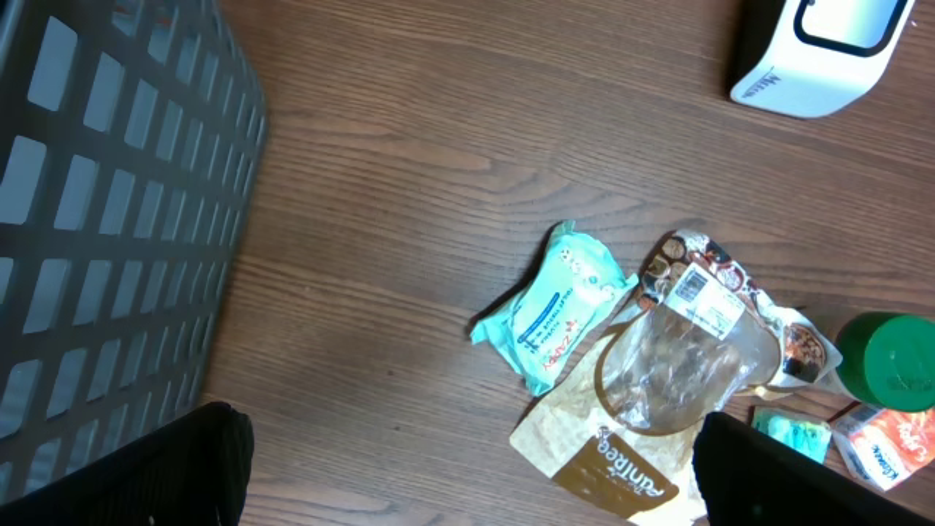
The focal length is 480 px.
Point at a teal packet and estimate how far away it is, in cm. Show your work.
Position in the image: (536, 326)
Endpoints: (509, 361), (603, 246)
Span in pixels = √((603 - 509)² + (361 - 246)²) = 149 px
Actual span ≈ 11.4 cm
Depth = focal length · actual span / span in pixels = 480 · 11.4 / 149 = 36.7 cm
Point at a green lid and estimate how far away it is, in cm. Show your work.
Position in the image: (884, 341)
Endpoints: (886, 313), (886, 406)
Span in pixels = 406 - 313 = 93 px
Actual span ≈ 6.3 cm
Depth = focal length · actual span / span in pixels = 480 · 6.3 / 93 = 32.5 cm
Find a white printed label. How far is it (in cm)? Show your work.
Position in the image: (699, 298)
Endpoints: (692, 321), (720, 284)
Span in pixels = √((720 - 692)² + (321 - 284)²) = 46 px
Actual span ≈ 3.6 cm
Depth = focal length · actual span / span in pixels = 480 · 3.6 / 46 = 37.6 cm
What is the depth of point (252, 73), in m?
0.305
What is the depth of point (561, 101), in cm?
39.2
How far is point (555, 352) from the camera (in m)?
0.357
